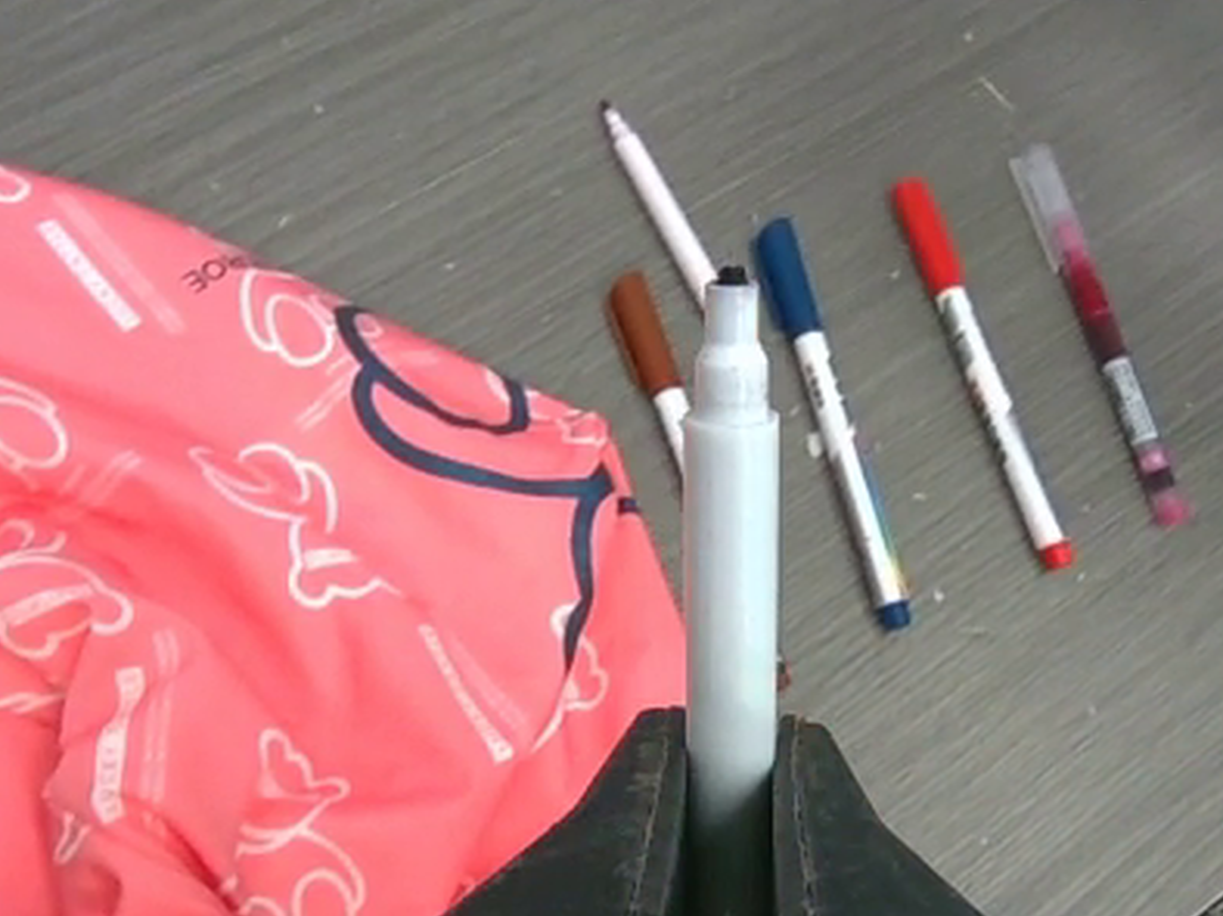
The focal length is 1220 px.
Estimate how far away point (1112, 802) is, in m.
0.38
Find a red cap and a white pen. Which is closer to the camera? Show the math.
Red cap: at (926, 228), depth ~ 41.0 cm
White pen: at (731, 420), depth ~ 11.2 cm
Compare the depths: 11.2 < 41.0
Answer: white pen
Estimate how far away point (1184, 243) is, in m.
0.43
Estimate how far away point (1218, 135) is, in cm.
44.9
